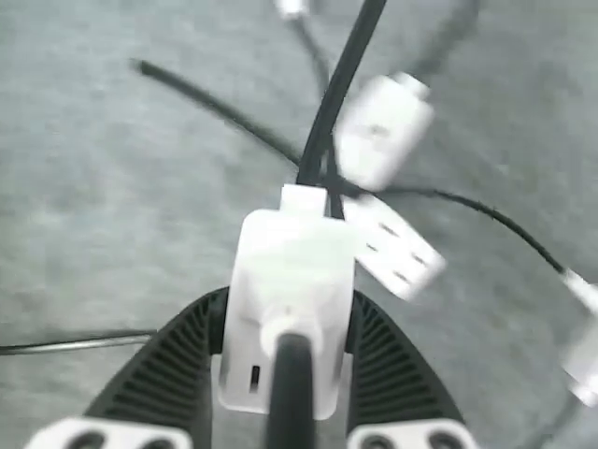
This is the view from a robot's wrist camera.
<question>Compute the depth of the white socket @ x=284, y=253 in camera coordinates. A rough figure will do.</question>
<answer>4 inches.</answer>
<question>Please tell me whether the spot at x=493, y=202 or the spot at x=356, y=313 is farther from the camera.</question>
<answer>The spot at x=493, y=202.</answer>
<question>How far off is the spot at x=8, y=79 from whoever took this picture? A rough figure will do.</question>
<answer>8 inches.</answer>
<question>From this vantage point, how far off is the spot at x=257, y=88? A rough figure will do.</question>
<answer>8 inches.</answer>
<question>What is the depth value of the spot at x=278, y=155? A rough figure will do.</question>
<answer>9 inches.</answer>
